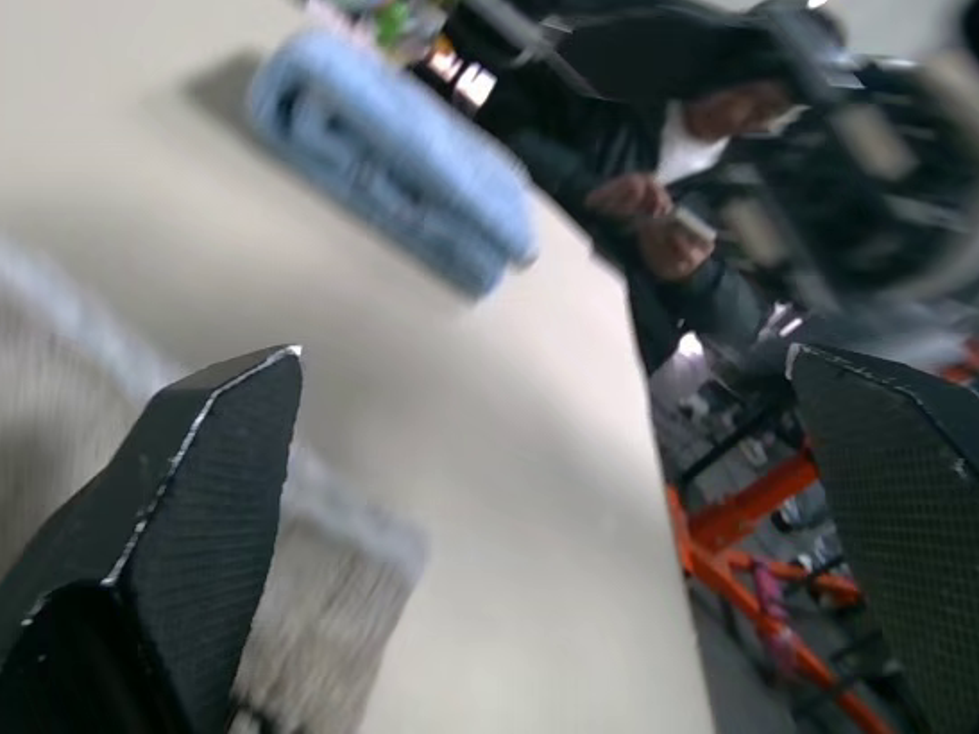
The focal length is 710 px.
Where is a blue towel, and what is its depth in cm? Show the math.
Position in the image: (344, 117)
Opposite edges: (269, 63), (533, 254)
Span in the image = √((533 - 269)² + (254 - 63)²) = 326 px
True span ≈ 15.9 cm
Depth = focal length × true span / span in the image = 710 × 15.9 / 326 = 34.6 cm
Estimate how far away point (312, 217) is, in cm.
31.3
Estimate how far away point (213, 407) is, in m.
0.074
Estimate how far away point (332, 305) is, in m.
0.268
